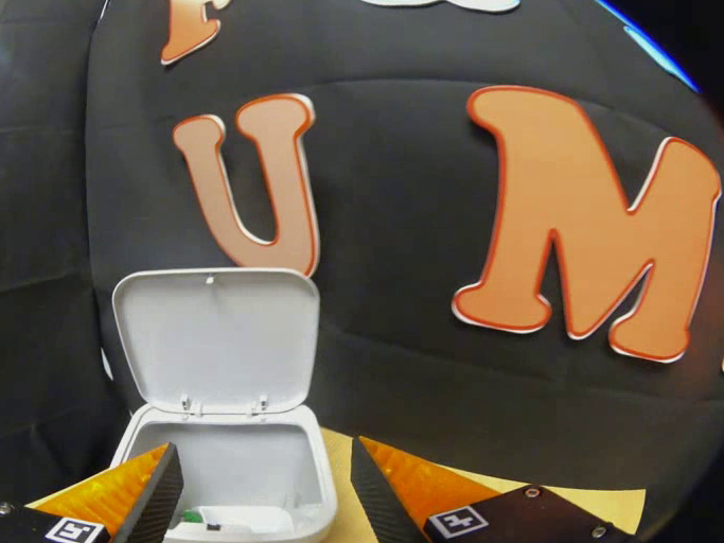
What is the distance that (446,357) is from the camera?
466 mm

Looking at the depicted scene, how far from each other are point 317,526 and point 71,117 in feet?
3.401

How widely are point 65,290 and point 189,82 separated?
0.608 metres

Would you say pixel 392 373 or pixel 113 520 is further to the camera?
pixel 392 373

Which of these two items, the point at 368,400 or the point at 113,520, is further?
the point at 368,400

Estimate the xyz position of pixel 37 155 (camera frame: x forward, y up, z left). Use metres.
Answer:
(0.482, 0.342, 0.702)

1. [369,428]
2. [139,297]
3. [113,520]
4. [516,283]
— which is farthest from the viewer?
[369,428]

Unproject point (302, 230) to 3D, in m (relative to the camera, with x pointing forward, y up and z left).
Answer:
(0.467, 0.064, 0.080)

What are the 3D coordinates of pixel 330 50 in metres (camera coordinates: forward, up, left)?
(0.370, 0.333, 0.011)

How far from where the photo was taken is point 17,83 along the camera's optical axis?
14.47 inches

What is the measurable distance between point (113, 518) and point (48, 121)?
933mm

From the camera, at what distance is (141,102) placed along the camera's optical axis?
495 millimetres

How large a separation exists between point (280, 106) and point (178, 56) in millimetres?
286

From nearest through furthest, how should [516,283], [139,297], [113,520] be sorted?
[113,520] → [139,297] → [516,283]

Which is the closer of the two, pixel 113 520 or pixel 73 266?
pixel 113 520

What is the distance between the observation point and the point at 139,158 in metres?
0.533

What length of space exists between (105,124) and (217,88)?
33.3 centimetres

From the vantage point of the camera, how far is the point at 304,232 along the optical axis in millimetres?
467

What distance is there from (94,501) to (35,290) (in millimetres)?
771

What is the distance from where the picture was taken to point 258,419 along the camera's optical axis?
0.361 metres

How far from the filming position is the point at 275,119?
414 millimetres

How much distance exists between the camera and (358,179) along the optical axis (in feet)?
1.403

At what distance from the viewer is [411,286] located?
452 millimetres
